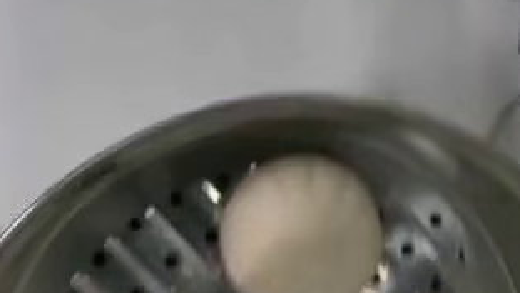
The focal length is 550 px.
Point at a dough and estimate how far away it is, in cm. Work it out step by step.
Position in the image: (301, 226)
Opposite edges: (219, 236), (382, 236)
Size in pixels = 382 - 219 = 163 px
Real size ≈ 7.5 cm
Depth = focal length * real size / size in pixels = 550 * 7.5 / 163 = 25.3 cm
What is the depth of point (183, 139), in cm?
21.6
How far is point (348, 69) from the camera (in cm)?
43.0
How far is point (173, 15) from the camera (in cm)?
40.4
